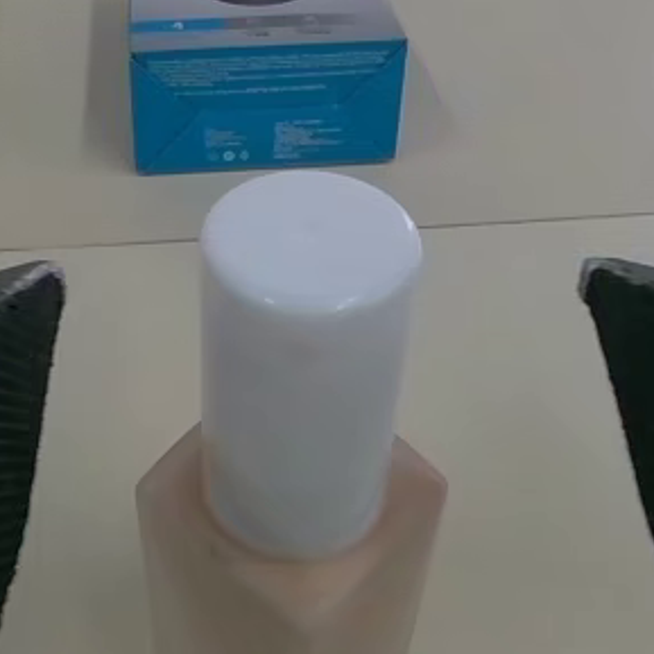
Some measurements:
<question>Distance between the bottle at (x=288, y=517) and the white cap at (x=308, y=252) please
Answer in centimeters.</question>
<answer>Approx. 3.6cm.</answer>
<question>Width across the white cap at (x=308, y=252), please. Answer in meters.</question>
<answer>Approx. 0.022m.</answer>
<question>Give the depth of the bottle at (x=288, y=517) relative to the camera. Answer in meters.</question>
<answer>Approx. 0.109m.</answer>
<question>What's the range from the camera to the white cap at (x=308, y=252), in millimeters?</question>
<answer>Approx. 95mm.</answer>
